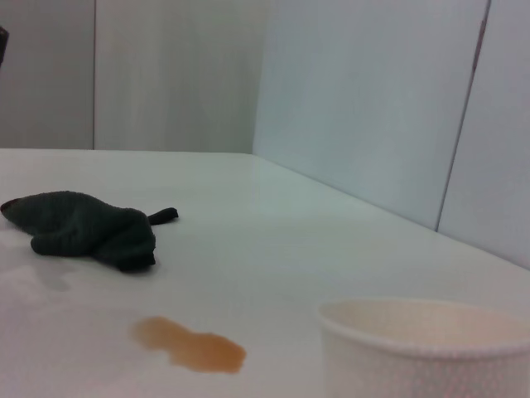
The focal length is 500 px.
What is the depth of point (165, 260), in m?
0.385
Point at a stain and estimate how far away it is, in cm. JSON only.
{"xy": [204, 352], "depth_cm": 27.6}
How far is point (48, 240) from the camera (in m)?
0.360
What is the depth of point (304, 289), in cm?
36.9
